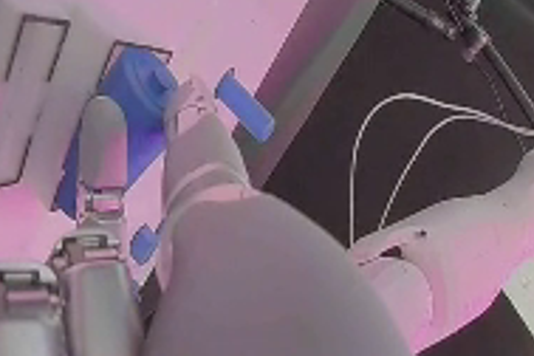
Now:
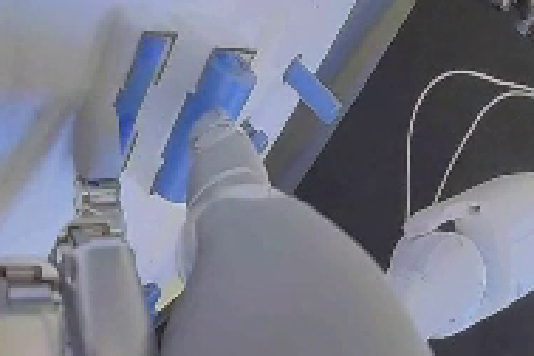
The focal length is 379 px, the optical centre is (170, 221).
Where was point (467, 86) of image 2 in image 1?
[413, 110]
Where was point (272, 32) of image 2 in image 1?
[201, 37]
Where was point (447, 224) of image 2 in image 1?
[393, 250]
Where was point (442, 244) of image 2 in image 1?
[386, 270]
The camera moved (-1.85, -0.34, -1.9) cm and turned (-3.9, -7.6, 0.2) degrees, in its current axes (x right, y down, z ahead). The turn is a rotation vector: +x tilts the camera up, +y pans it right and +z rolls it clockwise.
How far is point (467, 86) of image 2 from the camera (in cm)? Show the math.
In image 1: (413, 110)
Lens distortion: too large to triangulate
Depth by eye: about 60.7 cm
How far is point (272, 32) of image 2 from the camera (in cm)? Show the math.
In image 1: (201, 37)
Lens distortion: too large to triangulate
Depth by eye: about 20.8 cm
